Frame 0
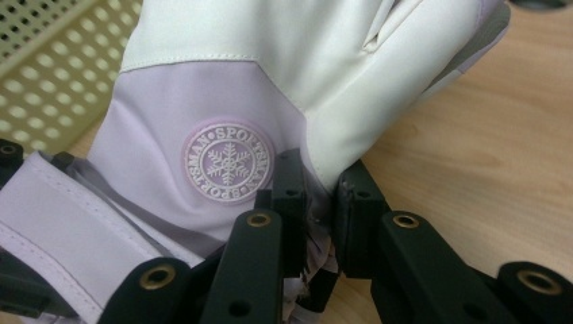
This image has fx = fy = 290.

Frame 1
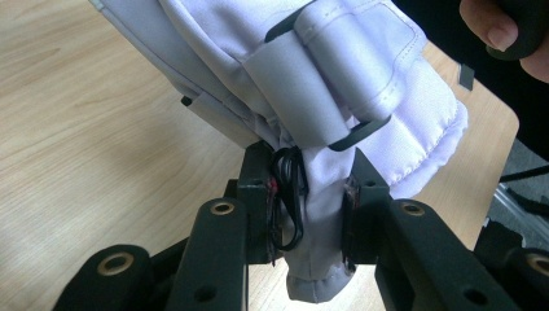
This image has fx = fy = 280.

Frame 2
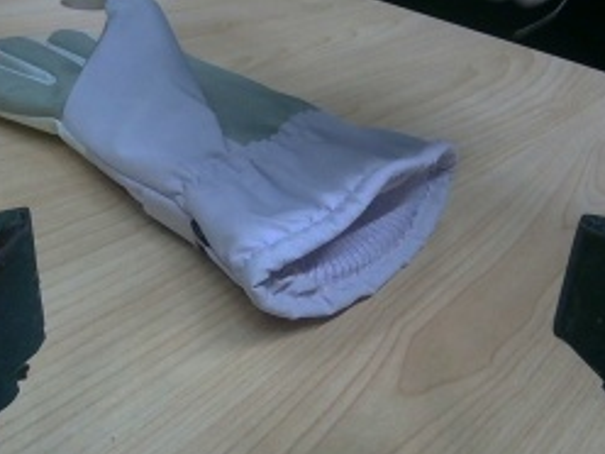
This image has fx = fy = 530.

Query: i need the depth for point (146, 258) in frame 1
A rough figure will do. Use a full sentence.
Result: In camera coordinates, point (146, 258) in frame 1 has a depth of 0.06 m.
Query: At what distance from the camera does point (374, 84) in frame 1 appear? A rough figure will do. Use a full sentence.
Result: From where the picture was taken, point (374, 84) in frame 1 is about 0.07 m away.
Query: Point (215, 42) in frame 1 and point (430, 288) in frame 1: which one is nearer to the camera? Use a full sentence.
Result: Of point (215, 42) in frame 1 and point (430, 288) in frame 1, the camera is closer to point (430, 288) in frame 1.
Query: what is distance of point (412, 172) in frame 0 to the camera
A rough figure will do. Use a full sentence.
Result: Point (412, 172) in frame 0 is at a depth of 0.19 m.
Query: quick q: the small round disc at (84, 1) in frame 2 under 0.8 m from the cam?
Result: Yes
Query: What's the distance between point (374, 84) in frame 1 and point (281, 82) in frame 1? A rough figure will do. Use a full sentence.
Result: The vector from point (374, 84) in frame 1 to point (281, 82) in frame 1 has a length of 0.02 m.
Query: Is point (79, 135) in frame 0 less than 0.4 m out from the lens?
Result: Yes
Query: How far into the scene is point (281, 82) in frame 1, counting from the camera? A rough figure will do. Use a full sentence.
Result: Measured from the camera, point (281, 82) in frame 1 is 0.07 m away.
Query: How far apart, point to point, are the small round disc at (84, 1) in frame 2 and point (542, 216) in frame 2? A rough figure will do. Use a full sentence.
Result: Measured point to point, the small round disc at (84, 1) in frame 2 and point (542, 216) in frame 2 are 0.39 m apart.
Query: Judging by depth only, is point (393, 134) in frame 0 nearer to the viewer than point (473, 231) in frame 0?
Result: No
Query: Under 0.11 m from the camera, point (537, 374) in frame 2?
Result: No
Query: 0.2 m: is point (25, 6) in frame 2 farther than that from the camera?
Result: Yes
